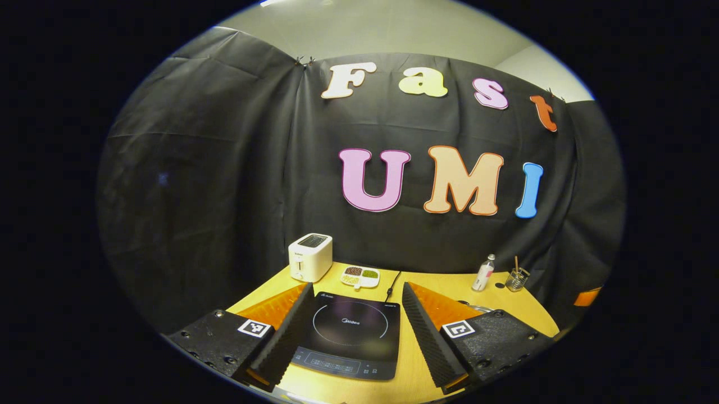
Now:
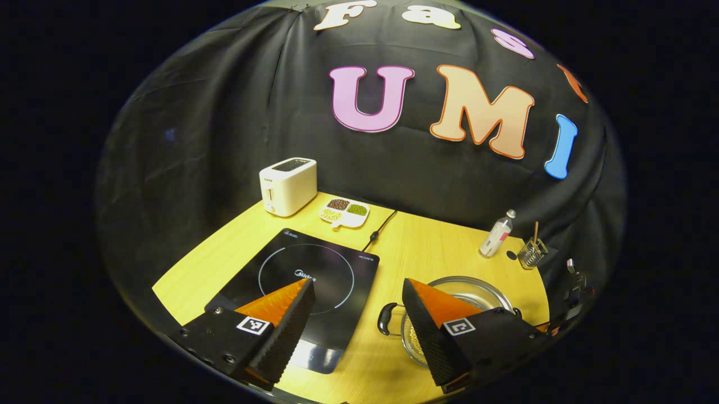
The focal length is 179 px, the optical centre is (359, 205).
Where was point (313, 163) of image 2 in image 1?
[330, 238]
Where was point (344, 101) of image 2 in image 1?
[353, 184]
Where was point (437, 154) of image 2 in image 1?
[429, 223]
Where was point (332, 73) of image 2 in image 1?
[342, 154]
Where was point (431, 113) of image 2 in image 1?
[424, 192]
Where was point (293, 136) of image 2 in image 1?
[307, 212]
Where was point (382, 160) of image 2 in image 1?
[386, 232]
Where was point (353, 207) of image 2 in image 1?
[366, 272]
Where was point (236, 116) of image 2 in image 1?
[255, 188]
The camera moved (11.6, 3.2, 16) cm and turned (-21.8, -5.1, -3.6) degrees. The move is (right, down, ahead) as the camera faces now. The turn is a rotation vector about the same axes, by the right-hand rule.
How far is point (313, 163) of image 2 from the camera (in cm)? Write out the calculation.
In image 1: (330, 238)
Lens distortion: too large to triangulate
Depth by eye ≈ 66.1 cm
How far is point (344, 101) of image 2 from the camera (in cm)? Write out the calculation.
In image 1: (353, 184)
Lens distortion: too large to triangulate
Depth by eye ≈ 58.3 cm
